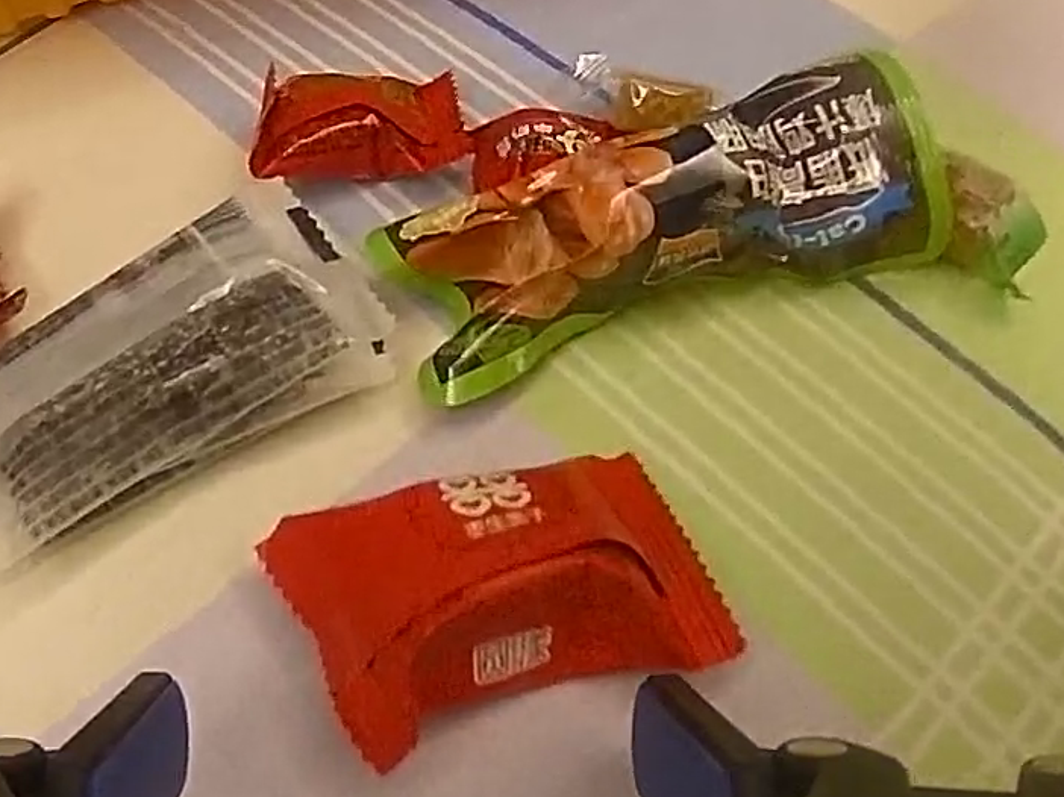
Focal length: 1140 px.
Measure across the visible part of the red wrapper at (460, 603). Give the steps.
Real span ≈ 6.2 cm
Edge pixels: (318, 650), (682, 530)
Apparent span = √((682 - 318)² + (650 - 530)²) = 383 px
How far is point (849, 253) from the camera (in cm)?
21.2
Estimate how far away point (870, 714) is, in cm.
17.4
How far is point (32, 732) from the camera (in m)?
0.184
